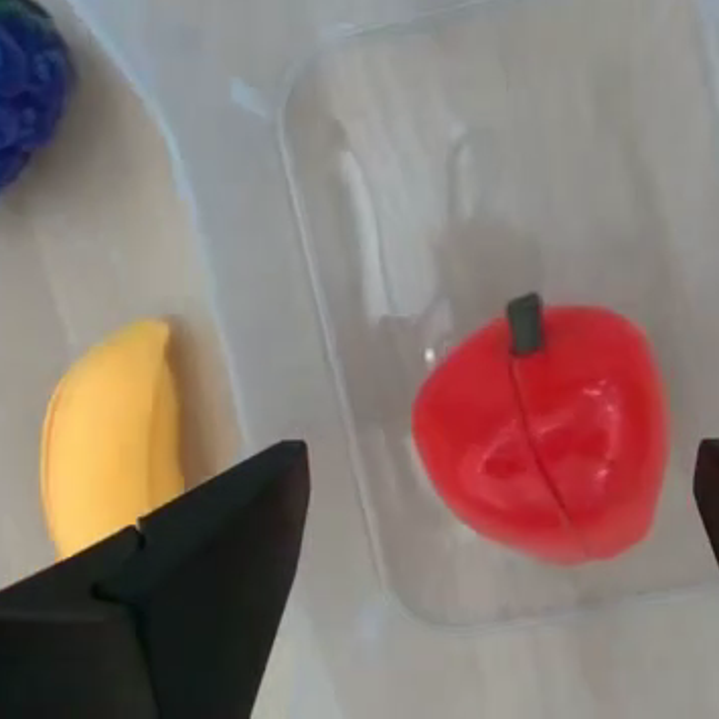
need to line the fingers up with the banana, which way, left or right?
Left, that's it.

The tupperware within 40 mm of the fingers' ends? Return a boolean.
False

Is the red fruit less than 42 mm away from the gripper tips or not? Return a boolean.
True

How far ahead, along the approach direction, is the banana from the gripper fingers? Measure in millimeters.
47 mm from the fingertips.

